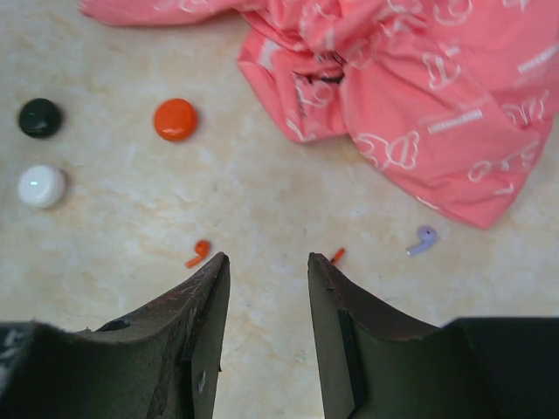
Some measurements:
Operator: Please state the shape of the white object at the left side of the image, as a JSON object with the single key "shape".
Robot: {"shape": "round"}
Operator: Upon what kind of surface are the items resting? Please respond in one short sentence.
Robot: The items are resting on a pale, beige surface with a faintly mottled appearance.
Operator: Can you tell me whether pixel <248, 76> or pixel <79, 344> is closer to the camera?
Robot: pixel <79, 344>
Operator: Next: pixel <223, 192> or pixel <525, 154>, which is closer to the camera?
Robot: pixel <525, 154>
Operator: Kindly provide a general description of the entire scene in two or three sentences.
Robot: Two dark gripper fingers extend from the bottom of the view over a pale surface. A crumpled pink cloth with a light printed pattern lies across the upper right, while round dark, white and orange-red objects sit toward the upper left. A few small orange-red pieces and a small bluish-purple piece are scattered across the middle.
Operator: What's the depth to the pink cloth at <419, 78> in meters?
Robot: 0.283
